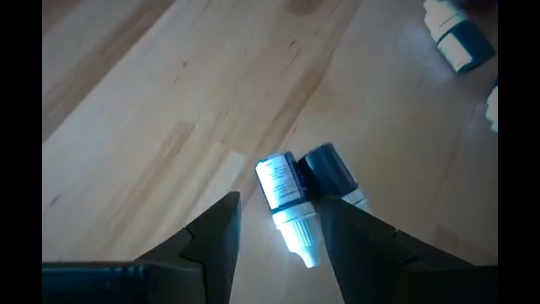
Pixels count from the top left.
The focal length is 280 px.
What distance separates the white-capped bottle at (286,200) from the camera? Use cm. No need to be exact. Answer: 12
